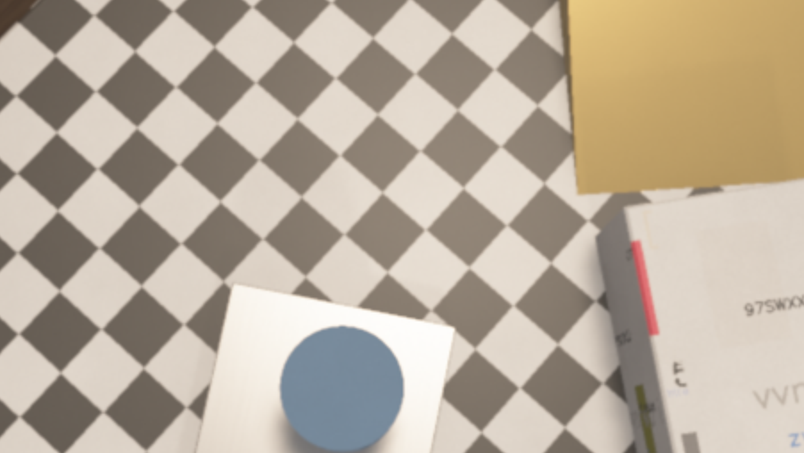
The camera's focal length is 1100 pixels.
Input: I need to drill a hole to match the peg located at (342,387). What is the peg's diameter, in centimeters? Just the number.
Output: 3.3
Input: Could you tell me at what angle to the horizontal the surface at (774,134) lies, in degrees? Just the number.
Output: 14
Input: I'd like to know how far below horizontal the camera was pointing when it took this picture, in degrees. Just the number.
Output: 77
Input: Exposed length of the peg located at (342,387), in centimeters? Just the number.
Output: 3.2
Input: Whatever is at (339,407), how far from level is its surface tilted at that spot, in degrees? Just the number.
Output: 0
